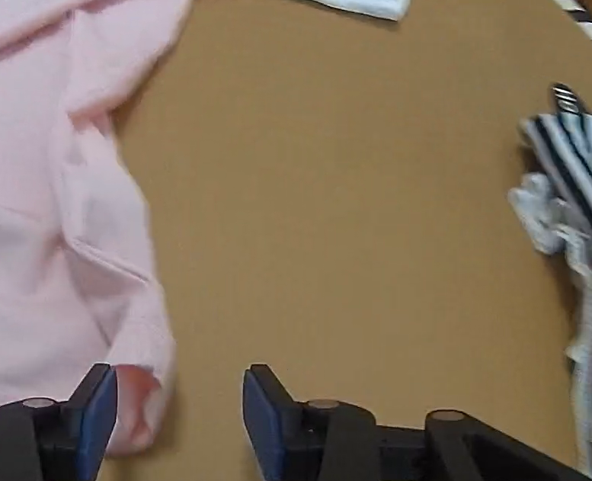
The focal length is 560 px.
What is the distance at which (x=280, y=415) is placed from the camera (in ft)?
0.326

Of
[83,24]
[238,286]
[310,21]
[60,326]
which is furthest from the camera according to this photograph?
[310,21]

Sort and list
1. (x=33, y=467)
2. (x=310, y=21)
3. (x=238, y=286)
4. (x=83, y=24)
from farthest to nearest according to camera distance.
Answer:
(x=310, y=21), (x=83, y=24), (x=238, y=286), (x=33, y=467)

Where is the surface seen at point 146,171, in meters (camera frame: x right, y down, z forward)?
(-0.069, -0.033, 0.257)

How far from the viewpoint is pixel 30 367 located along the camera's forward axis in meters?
0.187

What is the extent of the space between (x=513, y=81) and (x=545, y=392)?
0.217m

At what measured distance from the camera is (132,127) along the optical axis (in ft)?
0.892

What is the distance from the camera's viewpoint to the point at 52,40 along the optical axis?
0.949ft

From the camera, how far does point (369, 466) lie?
77mm

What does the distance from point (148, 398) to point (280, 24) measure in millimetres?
260

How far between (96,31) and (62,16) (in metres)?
0.029

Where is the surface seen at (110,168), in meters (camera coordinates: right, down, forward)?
(-0.082, -0.033, 0.243)

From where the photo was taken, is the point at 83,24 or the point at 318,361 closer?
the point at 318,361

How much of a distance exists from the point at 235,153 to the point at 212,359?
107 millimetres

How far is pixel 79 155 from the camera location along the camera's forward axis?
0.240 meters

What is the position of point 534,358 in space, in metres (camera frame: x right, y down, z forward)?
(0.112, 0.053, 0.242)

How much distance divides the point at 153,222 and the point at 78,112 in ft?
0.243

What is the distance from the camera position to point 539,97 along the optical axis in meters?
0.354

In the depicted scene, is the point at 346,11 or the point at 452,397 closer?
the point at 452,397

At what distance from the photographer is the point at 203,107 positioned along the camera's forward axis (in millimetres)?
289

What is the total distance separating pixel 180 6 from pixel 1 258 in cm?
19.7

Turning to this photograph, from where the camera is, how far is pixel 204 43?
319mm
